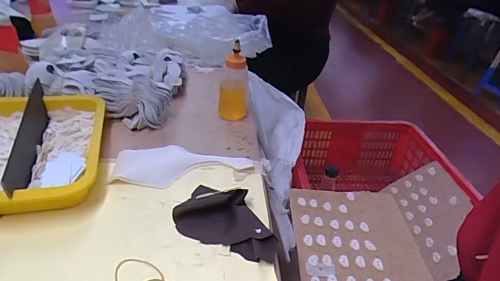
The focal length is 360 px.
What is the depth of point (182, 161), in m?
0.529
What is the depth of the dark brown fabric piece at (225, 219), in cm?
44.5
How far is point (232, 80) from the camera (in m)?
0.633
